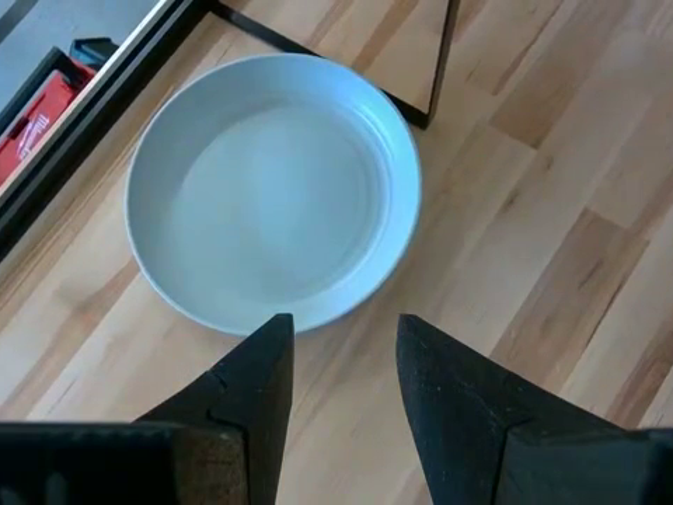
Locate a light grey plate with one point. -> <272, 190>
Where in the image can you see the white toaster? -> The camera can't see the white toaster from here.
